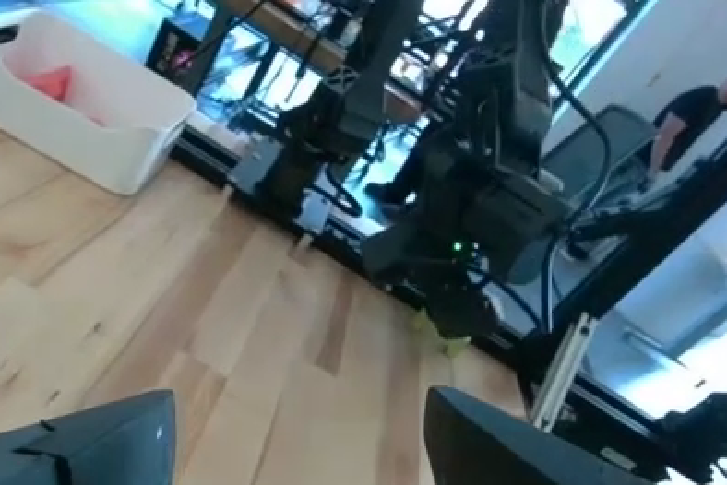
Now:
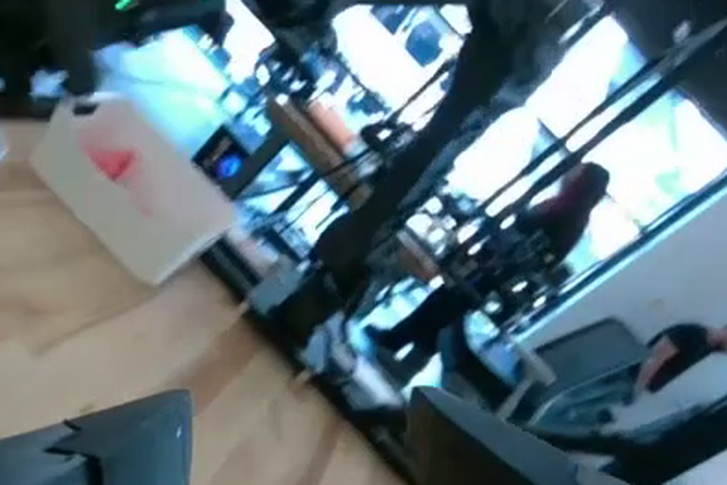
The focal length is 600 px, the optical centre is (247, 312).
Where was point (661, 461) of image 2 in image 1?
[673, 225]
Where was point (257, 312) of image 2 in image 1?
[242, 192]
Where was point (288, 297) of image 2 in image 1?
[269, 170]
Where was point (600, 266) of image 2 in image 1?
[593, 53]
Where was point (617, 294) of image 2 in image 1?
[614, 78]
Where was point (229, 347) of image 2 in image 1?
[223, 232]
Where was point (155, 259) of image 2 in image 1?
[125, 168]
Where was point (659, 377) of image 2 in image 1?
[671, 154]
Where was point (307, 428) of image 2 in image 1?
[320, 289]
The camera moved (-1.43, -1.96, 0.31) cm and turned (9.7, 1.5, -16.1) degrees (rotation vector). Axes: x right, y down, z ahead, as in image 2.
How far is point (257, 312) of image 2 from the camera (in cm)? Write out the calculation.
In image 1: (242, 192)
Lens distortion: small
Without the rotation = (242, 192) rotated by (-9.7, -1.5, 16.1) degrees = (246, 295)
Shift in y = 295 - 312 = -17 px
Pixels from centre = 295 - 312 = -17 px
Depth = (focal length · move down - pixels from centre · move ahead) / shift = (600 · (-1.96) - (-17) · 0.31) / (-17) = (-1176 - (-5.27)) / (-17) = -1170.73 / (-17) = 68.9 cm
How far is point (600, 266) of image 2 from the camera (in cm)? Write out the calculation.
In image 1: (593, 53)
Lens distortion: small
Without the rotation = (593, 53) rotated by (-9.7, -1.5, 16.1) degrees = (600, 264)
Shift in y = 264 - 266 = -2 px, too small to triangulate
Estimated depth ≈ 396.4 cm
